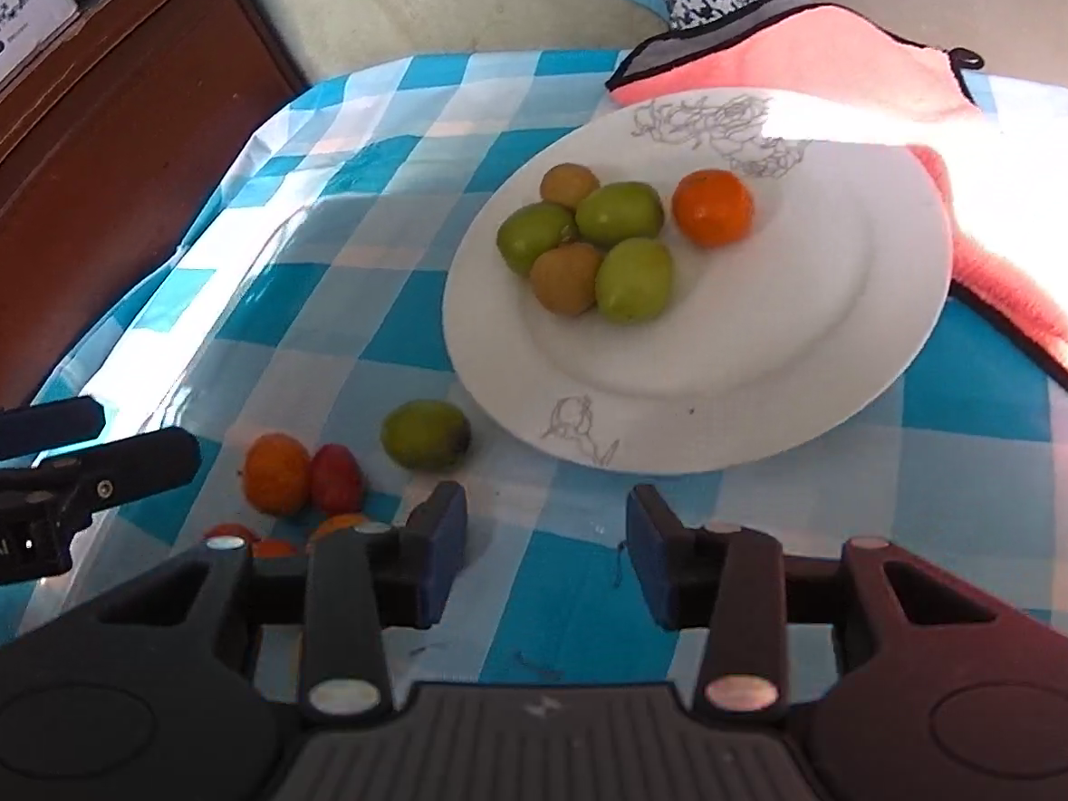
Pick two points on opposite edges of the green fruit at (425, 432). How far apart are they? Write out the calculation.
Physical size: about 2.6 cm
Edges: (425, 400), (425, 473)
Apparent size = 473 - 400 = 73 px
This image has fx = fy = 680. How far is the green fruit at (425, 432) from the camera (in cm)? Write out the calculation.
Depth = focal length * physical size / apparent size = 680 * 2.6 / 73 = 24.2 cm
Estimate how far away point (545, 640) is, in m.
0.195
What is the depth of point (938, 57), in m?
0.295
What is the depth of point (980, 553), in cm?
16.5
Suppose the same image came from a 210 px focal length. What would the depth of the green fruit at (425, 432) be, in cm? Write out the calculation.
Depth = focal length * physical size / apparent size = 210 * 2.6 / 73 = 7.5 cm
